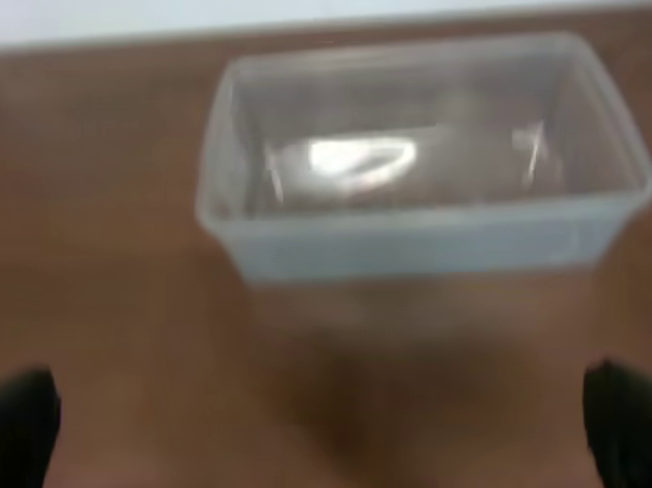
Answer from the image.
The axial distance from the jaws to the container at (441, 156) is 40.9 centimetres.
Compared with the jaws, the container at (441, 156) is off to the right.
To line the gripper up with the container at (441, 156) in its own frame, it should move 10.2 centimetres right and 11.2 centimetres down.
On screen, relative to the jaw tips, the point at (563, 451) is lower.
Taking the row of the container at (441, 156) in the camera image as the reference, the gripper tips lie below it.
